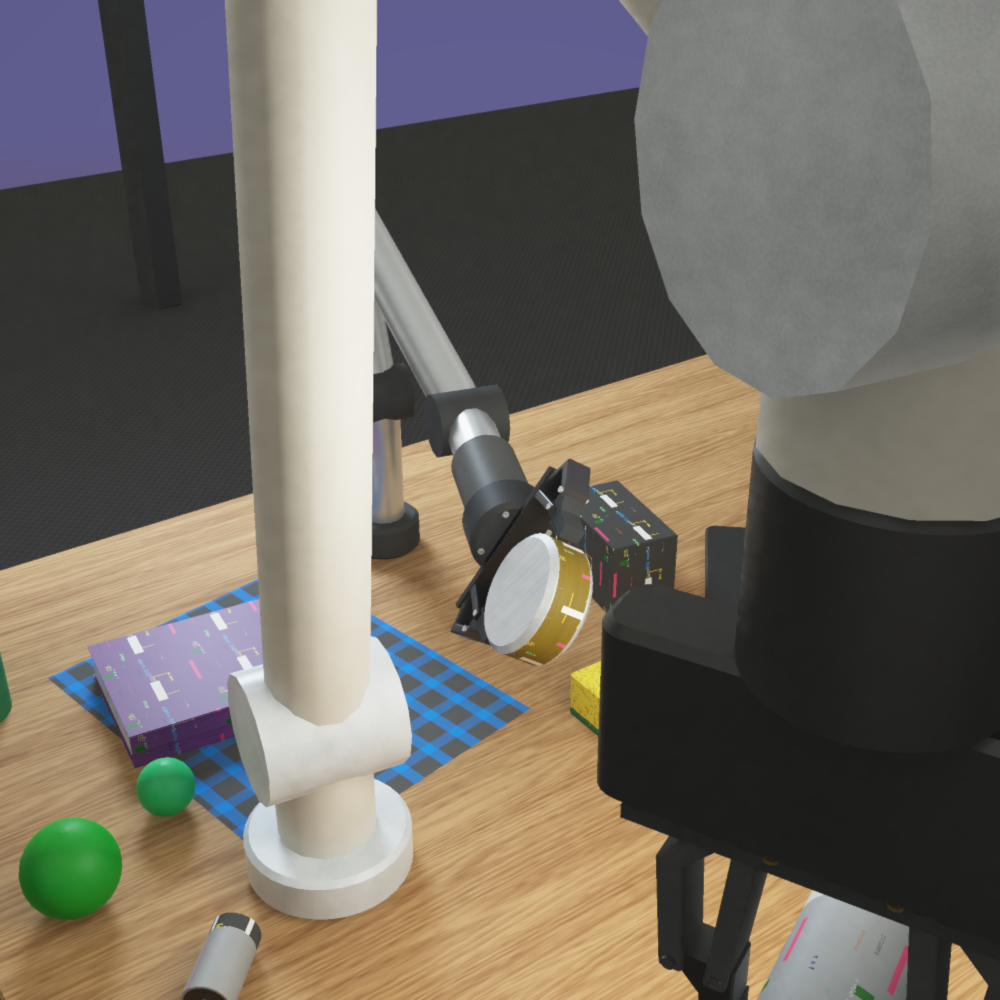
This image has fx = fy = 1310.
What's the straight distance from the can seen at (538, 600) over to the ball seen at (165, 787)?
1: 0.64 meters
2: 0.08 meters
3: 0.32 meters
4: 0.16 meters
3

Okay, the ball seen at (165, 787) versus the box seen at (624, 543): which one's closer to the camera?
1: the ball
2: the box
1

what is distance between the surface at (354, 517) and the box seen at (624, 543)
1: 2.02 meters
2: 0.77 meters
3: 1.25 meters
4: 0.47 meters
4

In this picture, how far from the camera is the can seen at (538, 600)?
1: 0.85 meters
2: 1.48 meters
1

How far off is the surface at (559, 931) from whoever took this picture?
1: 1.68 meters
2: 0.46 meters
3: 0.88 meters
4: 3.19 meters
3

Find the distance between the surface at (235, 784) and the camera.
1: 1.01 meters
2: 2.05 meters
1

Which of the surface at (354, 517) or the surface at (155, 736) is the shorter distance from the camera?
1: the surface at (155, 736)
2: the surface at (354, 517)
2

